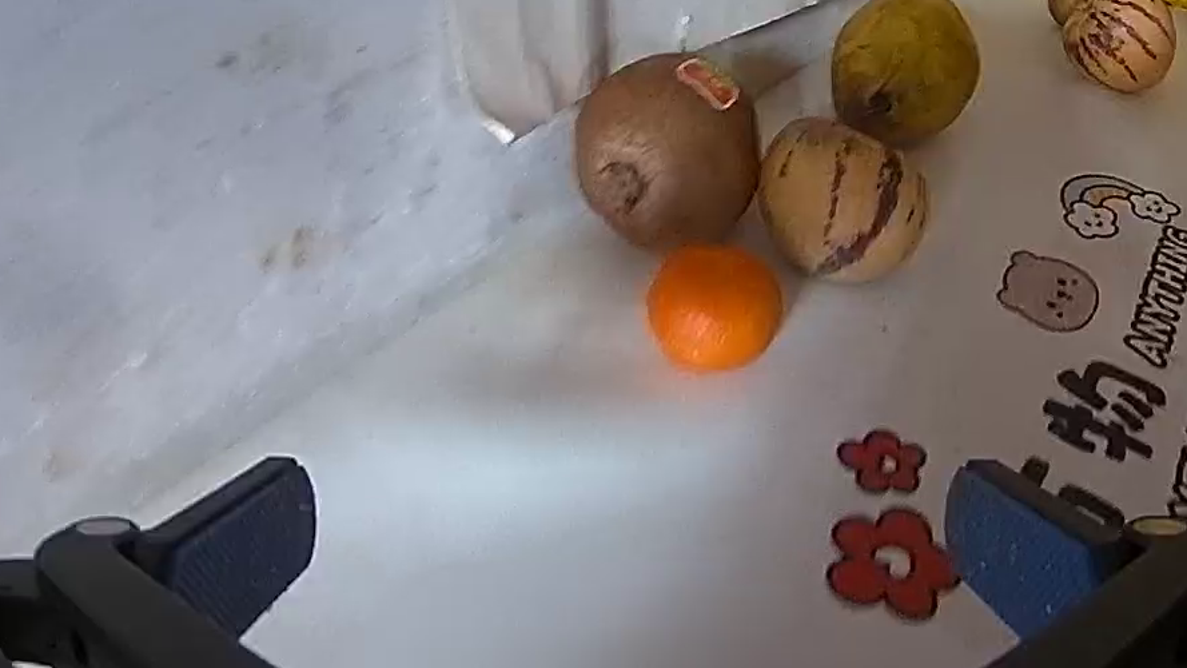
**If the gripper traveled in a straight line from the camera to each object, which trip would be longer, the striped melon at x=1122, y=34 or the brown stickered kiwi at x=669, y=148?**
the striped melon

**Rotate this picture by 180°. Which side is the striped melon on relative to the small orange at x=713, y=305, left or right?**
left

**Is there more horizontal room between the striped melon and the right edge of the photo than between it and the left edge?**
no

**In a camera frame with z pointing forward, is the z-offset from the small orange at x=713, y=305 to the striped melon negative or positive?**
positive

